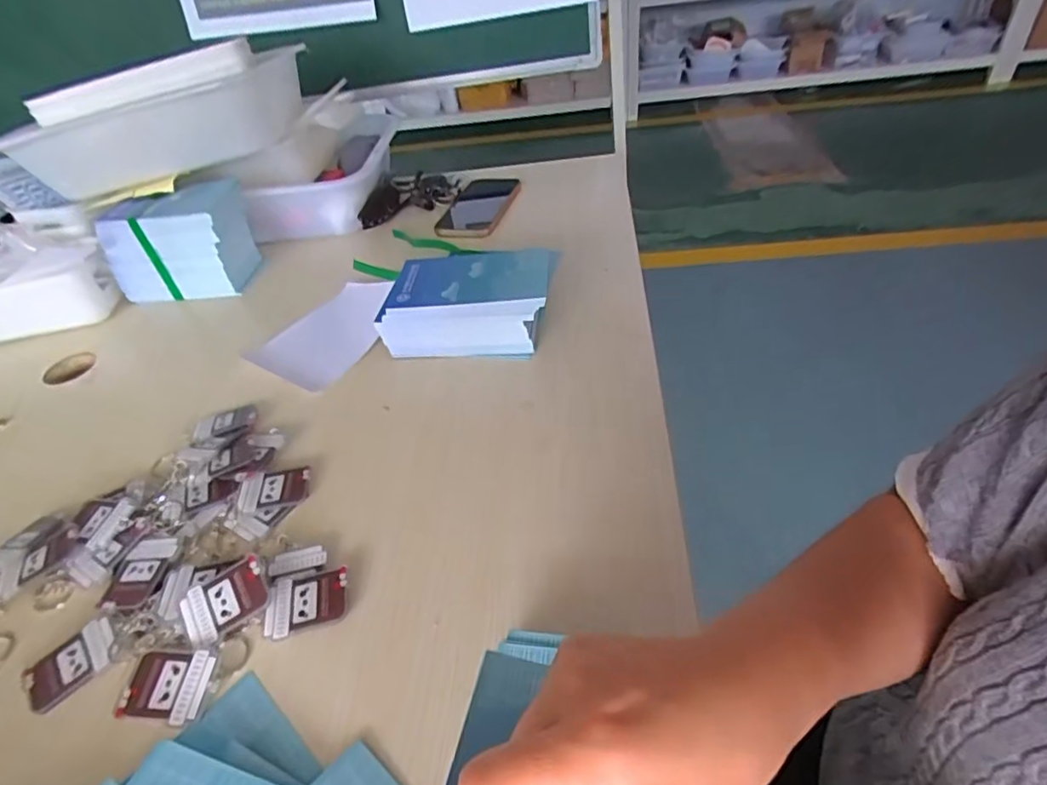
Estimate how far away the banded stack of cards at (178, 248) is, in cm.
67.5
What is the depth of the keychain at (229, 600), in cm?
35.5
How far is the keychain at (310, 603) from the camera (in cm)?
35.6
